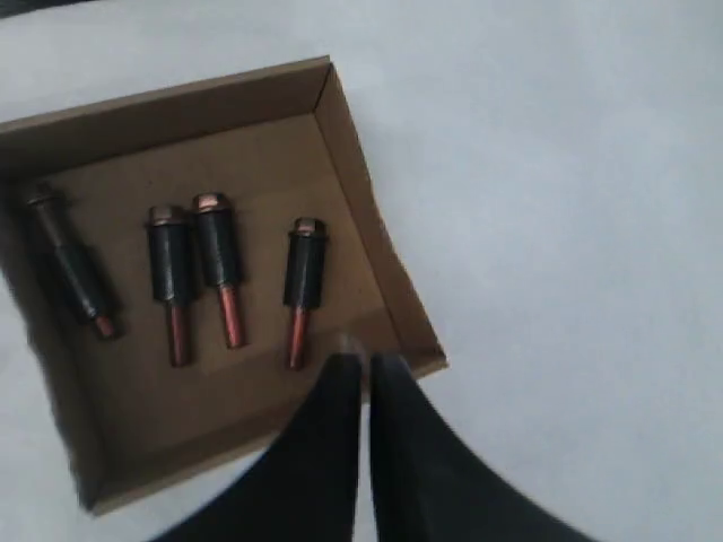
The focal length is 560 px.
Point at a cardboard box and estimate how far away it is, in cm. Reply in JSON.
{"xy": [262, 136], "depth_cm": 27.7}
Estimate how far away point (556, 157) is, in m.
0.330
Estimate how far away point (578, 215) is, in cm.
32.8
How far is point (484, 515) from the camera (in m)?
0.064
